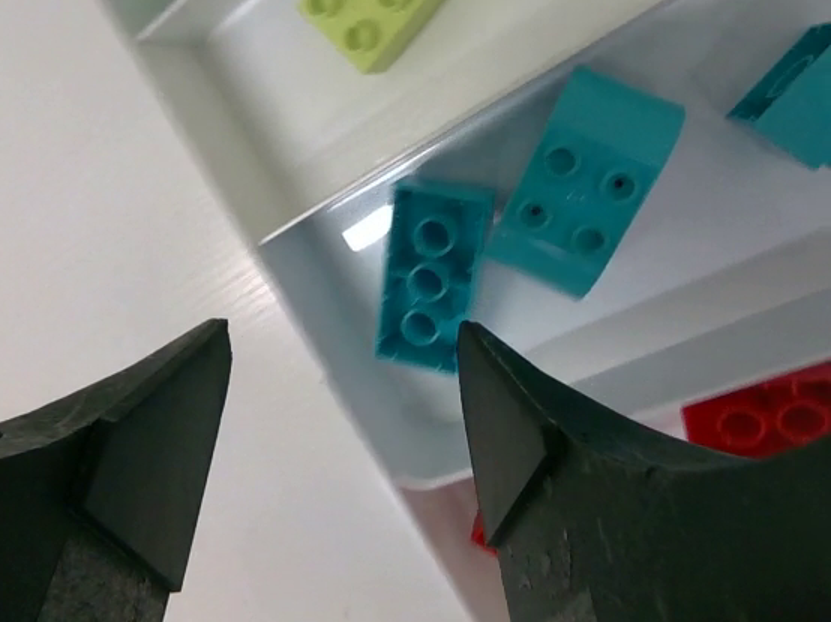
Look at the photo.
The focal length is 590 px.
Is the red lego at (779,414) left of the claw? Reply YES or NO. NO
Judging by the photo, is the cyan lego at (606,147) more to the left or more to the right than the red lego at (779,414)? left
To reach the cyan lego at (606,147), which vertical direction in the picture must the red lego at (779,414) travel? up
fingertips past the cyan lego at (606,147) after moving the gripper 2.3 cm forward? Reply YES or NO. NO
